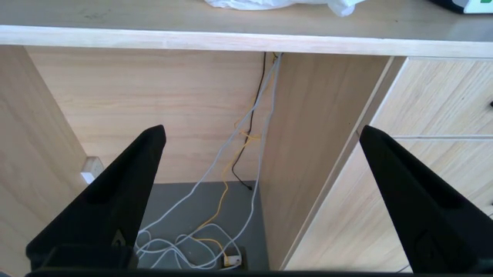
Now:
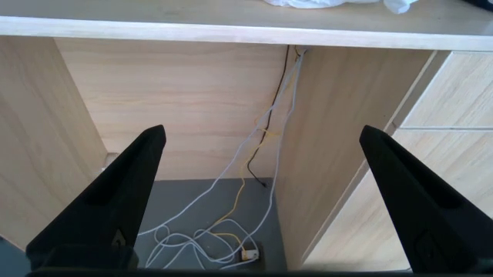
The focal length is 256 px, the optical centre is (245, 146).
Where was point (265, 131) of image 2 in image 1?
[246, 134]
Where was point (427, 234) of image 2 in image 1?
on the gripper
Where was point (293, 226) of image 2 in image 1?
[274, 232]
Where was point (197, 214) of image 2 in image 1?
[180, 218]
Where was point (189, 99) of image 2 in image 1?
[167, 102]
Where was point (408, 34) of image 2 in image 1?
[357, 38]
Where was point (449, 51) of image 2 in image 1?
[405, 57]
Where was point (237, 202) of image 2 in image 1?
[221, 206]
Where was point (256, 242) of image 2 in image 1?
[239, 248]
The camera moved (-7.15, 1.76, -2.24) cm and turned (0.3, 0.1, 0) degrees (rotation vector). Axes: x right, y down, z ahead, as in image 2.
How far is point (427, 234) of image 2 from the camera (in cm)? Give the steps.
Same point in image 1: it moves with the camera, so can't triangulate
Depth ≈ 8.4 cm
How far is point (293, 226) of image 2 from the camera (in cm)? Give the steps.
Same point in image 1: (274, 232)
Lens distortion: small
Corrected for the turn = (274, 232) rotated by (-0.3, -0.1, 0) degrees = (274, 233)
Shift in x = 274 − 293 = -19 px
Pixels from centre = 274 − 245 = 29 px
Depth = (focal length × move right − pixels from centre × move ahead) / shift = (256 × (-7.15) − 29 × (-2.24)) / (-19) = (-1830.4 − (-64.96)) / (-19) = -1765.44 / (-19) = 92.9 cm
